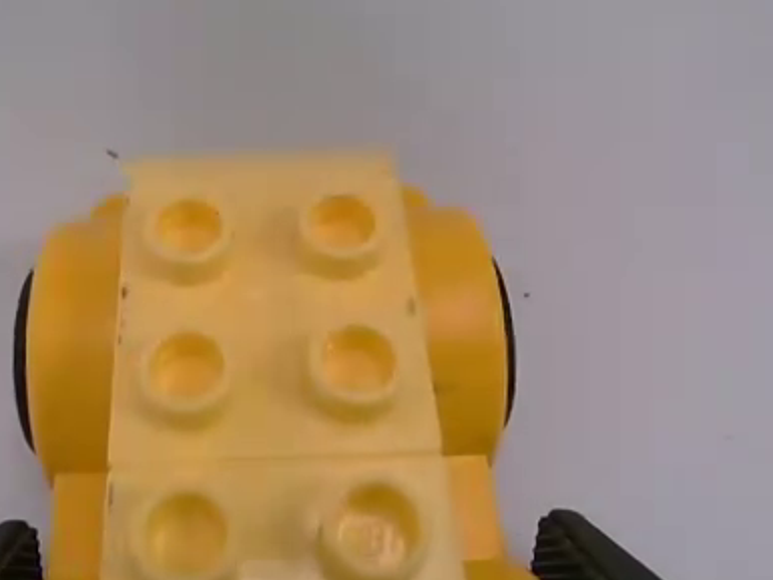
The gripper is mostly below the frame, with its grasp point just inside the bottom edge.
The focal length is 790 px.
| move to the yellow car at x=272, y=372 in tool frame (cm) | 0.2 left / 3.1 up / 0.5 back |
